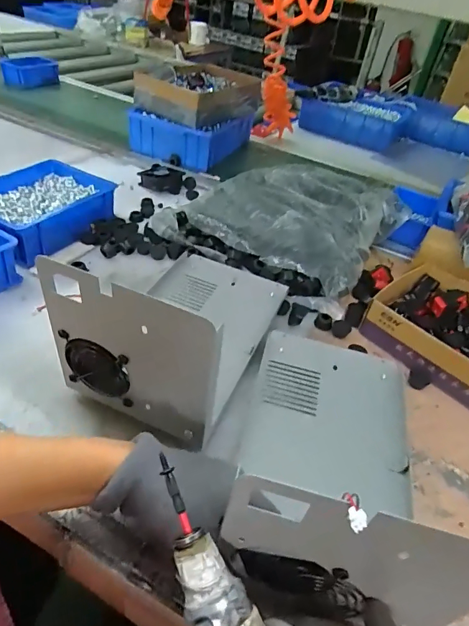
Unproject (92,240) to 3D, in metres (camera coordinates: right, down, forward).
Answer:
(-0.216, -0.110, 0.650)

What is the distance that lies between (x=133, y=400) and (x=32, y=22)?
2.411 m

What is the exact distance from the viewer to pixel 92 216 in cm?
66.2

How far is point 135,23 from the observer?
205.1 cm

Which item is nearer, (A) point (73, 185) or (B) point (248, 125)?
(A) point (73, 185)

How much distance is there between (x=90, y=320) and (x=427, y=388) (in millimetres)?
392

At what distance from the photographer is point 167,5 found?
5.927 ft

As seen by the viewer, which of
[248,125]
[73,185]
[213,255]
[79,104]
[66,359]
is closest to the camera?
[66,359]

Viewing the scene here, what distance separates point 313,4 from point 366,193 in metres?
0.270

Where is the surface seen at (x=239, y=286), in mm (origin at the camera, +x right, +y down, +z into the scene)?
(7, -36, 582)

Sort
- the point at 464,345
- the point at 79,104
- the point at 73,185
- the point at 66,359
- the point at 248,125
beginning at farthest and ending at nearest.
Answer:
the point at 79,104
the point at 248,125
the point at 73,185
the point at 464,345
the point at 66,359

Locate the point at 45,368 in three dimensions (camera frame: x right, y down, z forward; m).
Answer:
(-0.204, 0.060, 0.462)

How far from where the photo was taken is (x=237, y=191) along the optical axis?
772 mm

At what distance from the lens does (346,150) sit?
1.198 meters

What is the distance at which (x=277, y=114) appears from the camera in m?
1.149

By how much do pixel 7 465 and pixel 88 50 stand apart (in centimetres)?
214.8

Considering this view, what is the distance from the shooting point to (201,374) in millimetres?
335

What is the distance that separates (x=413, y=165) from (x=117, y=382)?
1165 mm

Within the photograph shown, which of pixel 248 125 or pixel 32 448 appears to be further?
pixel 248 125

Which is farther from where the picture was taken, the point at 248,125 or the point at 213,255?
the point at 248,125

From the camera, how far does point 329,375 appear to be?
47.6 cm

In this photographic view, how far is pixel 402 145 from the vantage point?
4.342ft

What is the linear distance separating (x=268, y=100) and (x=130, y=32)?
1324mm
